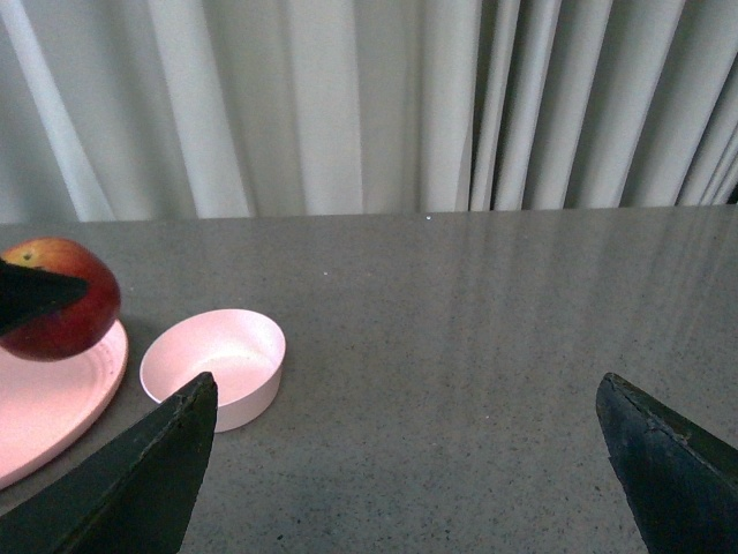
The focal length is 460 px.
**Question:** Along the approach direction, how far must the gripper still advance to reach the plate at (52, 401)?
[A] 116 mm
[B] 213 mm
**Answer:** B

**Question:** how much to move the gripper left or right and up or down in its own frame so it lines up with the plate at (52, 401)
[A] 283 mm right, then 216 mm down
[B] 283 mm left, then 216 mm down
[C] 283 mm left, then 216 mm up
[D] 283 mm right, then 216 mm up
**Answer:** B

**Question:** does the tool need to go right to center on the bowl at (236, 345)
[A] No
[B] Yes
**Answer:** A

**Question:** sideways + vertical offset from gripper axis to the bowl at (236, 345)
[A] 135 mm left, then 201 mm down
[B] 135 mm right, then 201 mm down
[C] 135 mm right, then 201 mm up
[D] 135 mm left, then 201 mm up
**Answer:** A

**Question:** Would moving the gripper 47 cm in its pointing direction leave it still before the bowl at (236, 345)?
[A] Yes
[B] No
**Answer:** B

